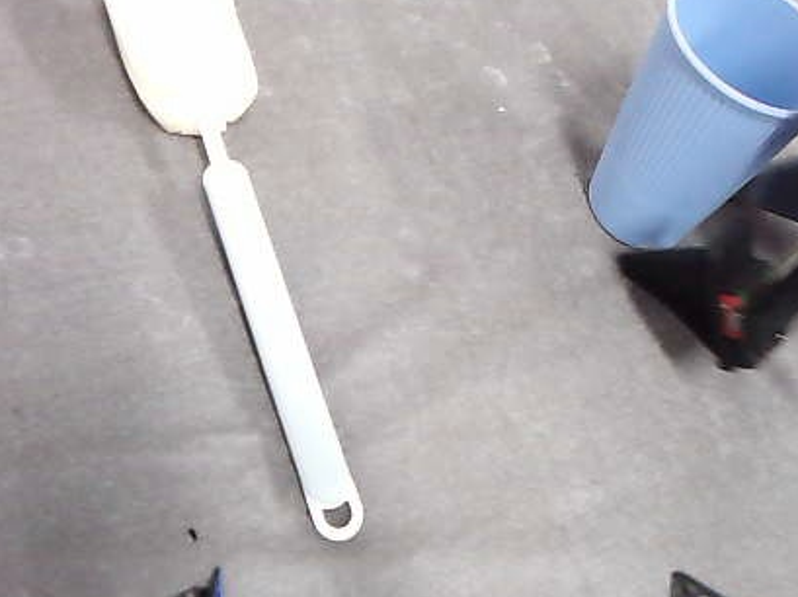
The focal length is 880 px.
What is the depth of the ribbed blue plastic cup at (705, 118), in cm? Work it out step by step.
True span ≈ 6.6 cm
Endpoints: (632, 86), (779, 150)
Span in pixels = √((779 - 632)² + (150 - 86)²) = 160 px
Depth = focal length × true span / span in pixels = 880 × 6.6 / 160 = 36.3 cm
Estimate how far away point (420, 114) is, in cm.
45.0
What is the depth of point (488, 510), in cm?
36.1
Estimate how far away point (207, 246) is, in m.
0.380
